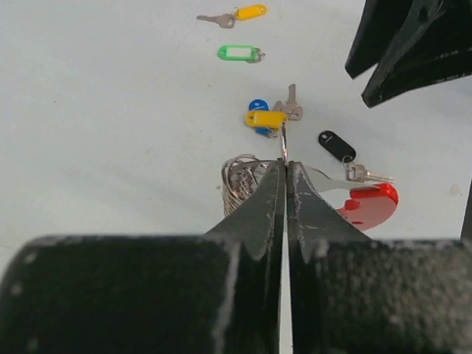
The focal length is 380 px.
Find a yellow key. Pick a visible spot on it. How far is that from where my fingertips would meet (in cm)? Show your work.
Where the fingertips would meet: pixel (285, 170), depth ≈ 14.9 cm
Yellow key: pixel (259, 119), depth ≈ 43.5 cm
Ahead = object depth - fingertip depth = 43.5 - 14.9 = 28.6 cm
Right of the fingertips ≈ -3.3 cm
Down from the fingertips ≈ -2.4 cm
Total distance = √(ahead² + right² + down²) = √(28.6² + (-3.3)² + (-2.4)²) = 28.9 cm
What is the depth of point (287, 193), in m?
0.112
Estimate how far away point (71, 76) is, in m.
0.451
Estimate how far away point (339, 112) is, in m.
0.460
